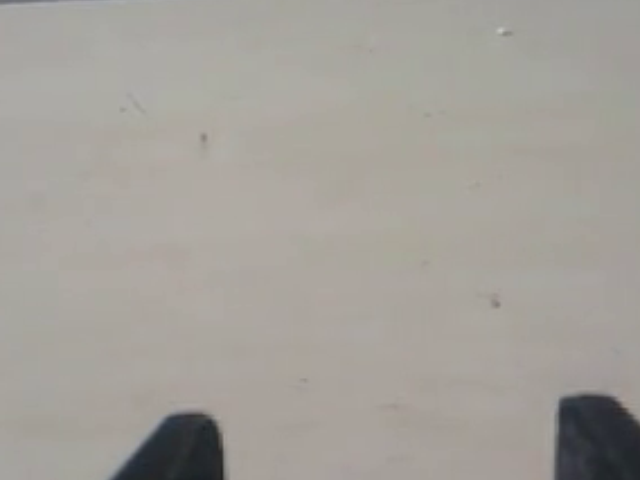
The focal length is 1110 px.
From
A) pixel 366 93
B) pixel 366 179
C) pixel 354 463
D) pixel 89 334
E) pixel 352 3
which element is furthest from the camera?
pixel 352 3

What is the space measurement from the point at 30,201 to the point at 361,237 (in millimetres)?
151

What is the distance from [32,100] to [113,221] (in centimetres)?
12.9

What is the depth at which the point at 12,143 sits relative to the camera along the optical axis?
0.543m

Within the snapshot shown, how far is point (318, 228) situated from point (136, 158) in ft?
0.353

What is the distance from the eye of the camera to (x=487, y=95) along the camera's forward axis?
55.4 centimetres

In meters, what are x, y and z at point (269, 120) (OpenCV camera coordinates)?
(-0.025, -0.059, 0.546)

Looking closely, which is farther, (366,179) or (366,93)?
(366,93)

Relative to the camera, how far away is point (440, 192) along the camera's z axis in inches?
19.12

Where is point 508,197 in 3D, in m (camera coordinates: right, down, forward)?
(0.082, -0.019, 0.479)

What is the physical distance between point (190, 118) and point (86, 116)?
0.174ft

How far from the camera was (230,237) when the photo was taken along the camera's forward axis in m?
0.468

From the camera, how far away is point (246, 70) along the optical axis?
590mm

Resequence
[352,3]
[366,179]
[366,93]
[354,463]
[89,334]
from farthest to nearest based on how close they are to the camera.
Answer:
1. [352,3]
2. [366,93]
3. [366,179]
4. [89,334]
5. [354,463]

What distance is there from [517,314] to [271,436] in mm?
106

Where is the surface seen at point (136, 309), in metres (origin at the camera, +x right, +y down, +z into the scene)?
(-0.070, 0.027, 0.434)

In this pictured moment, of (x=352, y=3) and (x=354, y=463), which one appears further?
(x=352, y=3)

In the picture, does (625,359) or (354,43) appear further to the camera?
(354,43)

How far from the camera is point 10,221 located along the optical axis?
1.600 ft

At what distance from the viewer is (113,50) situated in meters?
0.619

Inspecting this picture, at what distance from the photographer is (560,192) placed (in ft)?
1.573

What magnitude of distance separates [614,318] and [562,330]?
0.021 m

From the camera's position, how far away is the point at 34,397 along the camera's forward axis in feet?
1.307
